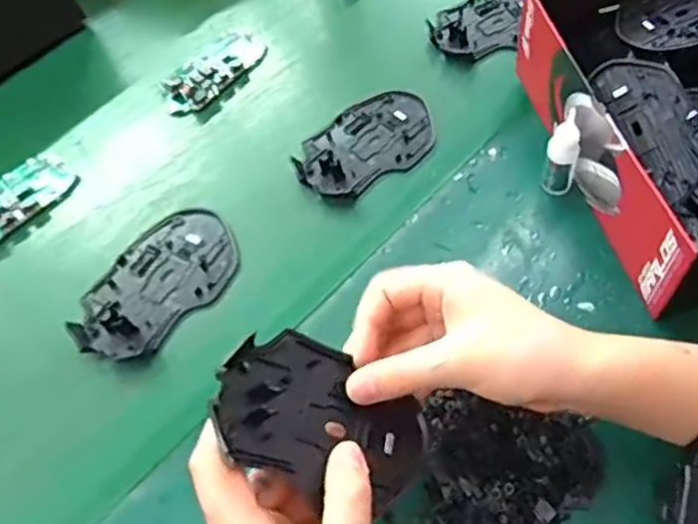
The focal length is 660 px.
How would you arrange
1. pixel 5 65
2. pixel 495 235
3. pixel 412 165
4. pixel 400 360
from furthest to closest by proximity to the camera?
pixel 5 65, pixel 412 165, pixel 495 235, pixel 400 360

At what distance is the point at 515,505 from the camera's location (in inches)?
13.88

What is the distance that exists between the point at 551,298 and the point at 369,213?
5.71 inches

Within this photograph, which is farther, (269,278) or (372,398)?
(269,278)

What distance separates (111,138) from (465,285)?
33.4 cm

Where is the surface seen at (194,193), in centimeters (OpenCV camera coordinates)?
(-10.7, -5.1, 50.8)

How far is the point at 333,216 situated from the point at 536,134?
0.552 ft

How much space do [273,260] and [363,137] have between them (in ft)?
0.398

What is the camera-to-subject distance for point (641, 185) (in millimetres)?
354

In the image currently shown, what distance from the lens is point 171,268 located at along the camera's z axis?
478 millimetres

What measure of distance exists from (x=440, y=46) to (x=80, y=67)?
31.5 cm

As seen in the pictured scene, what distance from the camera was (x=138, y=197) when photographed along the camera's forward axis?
20.41 inches

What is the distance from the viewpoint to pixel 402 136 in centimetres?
51.0

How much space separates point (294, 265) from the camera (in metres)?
0.469

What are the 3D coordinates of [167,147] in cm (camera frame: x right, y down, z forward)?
(-13.4, -8.9, 54.2)

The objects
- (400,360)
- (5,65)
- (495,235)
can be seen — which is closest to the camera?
(400,360)

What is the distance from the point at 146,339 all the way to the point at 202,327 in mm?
34

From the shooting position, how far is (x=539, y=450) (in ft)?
1.188

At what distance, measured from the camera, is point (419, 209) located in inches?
18.50

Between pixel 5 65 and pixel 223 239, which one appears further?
pixel 5 65

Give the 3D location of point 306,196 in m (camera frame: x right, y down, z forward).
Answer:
(-0.028, -0.048, 0.490)

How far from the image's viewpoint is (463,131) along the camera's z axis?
0.505 m
